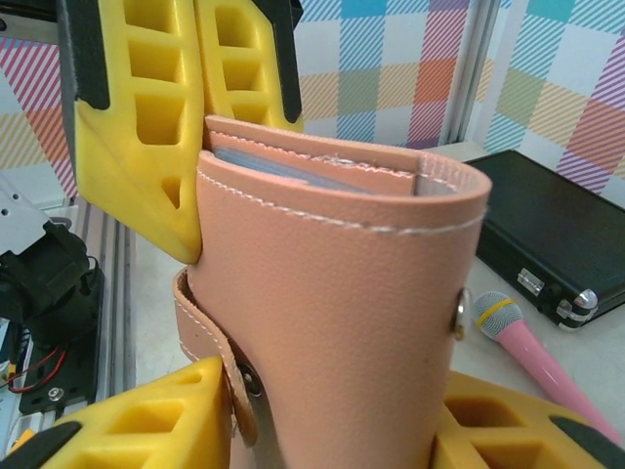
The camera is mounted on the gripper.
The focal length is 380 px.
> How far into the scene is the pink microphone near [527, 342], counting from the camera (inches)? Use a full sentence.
The pink microphone near [527, 342] is at a depth of 15.8 inches.
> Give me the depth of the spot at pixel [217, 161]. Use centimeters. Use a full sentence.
The distance between the lens and the spot at pixel [217, 161] is 7.0 centimeters.
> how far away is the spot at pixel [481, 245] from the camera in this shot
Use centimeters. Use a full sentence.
In this image, the depth of the spot at pixel [481, 245] is roughly 53.3 centimeters.
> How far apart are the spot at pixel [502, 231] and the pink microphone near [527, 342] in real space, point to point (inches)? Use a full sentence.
Measured in 3D, the distance from the spot at pixel [502, 231] to the pink microphone near [527, 342] is 6.2 inches.
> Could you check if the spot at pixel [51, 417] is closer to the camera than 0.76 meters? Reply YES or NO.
YES
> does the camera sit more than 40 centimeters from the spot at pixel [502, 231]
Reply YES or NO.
YES
